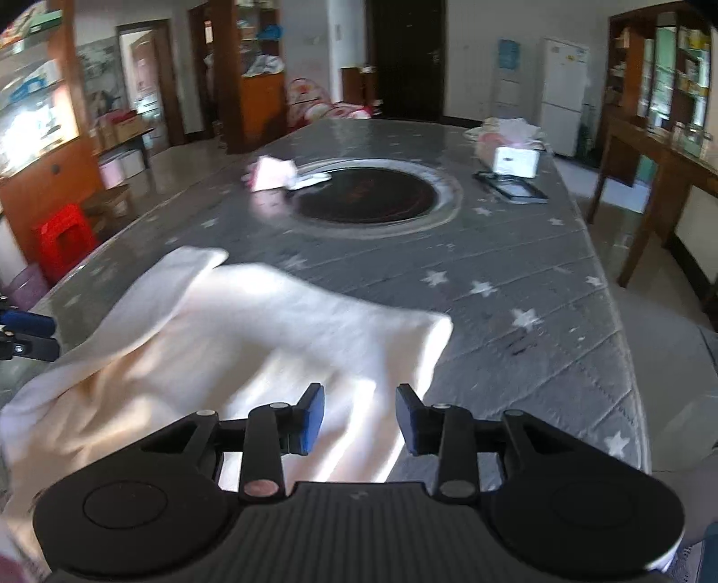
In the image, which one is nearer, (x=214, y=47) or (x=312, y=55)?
(x=214, y=47)

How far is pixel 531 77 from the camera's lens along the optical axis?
286.9 centimetres

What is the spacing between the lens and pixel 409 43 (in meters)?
3.240

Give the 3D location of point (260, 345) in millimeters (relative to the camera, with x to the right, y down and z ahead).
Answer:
(-76, 27, 251)

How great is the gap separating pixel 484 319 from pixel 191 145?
4.832m

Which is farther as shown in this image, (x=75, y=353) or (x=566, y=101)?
(x=566, y=101)

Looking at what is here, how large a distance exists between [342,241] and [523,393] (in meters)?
0.248

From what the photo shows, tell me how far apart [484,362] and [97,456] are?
0.985ft

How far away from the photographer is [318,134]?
79.0 centimetres

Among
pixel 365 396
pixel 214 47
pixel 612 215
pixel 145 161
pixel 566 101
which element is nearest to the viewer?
pixel 365 396

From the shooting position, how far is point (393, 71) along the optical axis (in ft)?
11.720

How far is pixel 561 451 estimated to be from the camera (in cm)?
6.4

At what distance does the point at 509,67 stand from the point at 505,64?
0.179ft

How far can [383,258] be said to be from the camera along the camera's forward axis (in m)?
0.342

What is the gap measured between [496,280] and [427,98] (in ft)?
14.466

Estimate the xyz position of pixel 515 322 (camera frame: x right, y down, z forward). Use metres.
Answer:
(0.136, 0.011, 0.267)

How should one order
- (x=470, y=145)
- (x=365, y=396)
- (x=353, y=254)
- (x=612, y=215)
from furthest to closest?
(x=612, y=215)
(x=470, y=145)
(x=353, y=254)
(x=365, y=396)

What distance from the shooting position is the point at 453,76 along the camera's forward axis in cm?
332.6

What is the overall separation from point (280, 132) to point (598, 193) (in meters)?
3.316

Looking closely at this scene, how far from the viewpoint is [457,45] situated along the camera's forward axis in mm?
3023

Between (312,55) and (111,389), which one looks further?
(312,55)

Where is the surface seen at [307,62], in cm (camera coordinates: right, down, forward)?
(-57.6, -277.8, 294.9)

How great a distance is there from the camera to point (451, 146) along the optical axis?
2.226 ft
